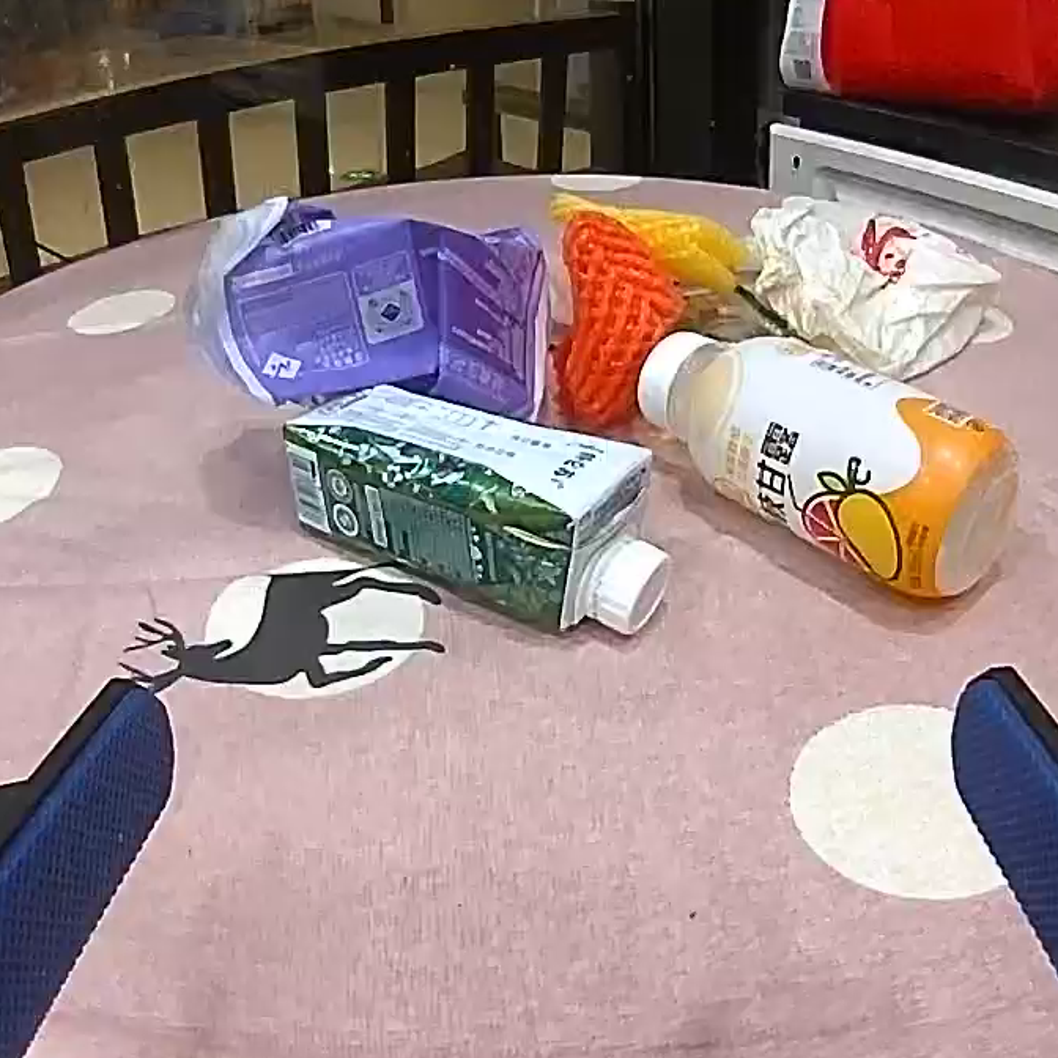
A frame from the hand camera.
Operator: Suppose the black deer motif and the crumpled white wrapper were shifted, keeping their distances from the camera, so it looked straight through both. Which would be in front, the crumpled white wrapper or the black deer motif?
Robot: The black deer motif
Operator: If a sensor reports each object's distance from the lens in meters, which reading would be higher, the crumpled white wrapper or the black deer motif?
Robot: The crumpled white wrapper
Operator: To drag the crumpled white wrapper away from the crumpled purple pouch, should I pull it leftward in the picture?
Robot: No
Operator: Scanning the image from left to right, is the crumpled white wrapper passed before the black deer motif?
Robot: No
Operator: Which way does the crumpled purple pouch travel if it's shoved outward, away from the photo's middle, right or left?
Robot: Left
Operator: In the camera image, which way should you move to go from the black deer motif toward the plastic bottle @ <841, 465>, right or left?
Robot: Right
